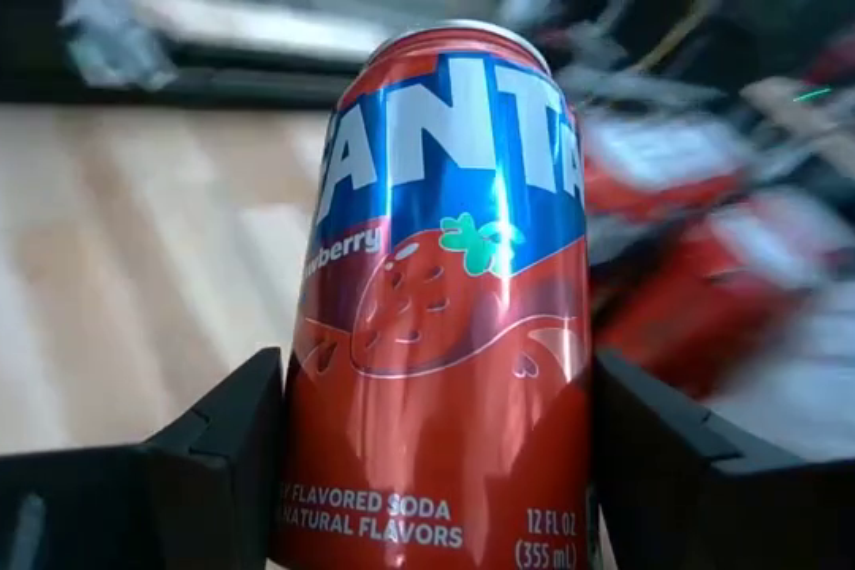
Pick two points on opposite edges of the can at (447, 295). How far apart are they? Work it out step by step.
Actual size ≈ 5.4 cm
Edges: (301, 295), (586, 295)
Apparent size = 586 - 301 = 285 px
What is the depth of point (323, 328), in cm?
9.1
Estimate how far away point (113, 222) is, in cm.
30.2
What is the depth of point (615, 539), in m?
0.085
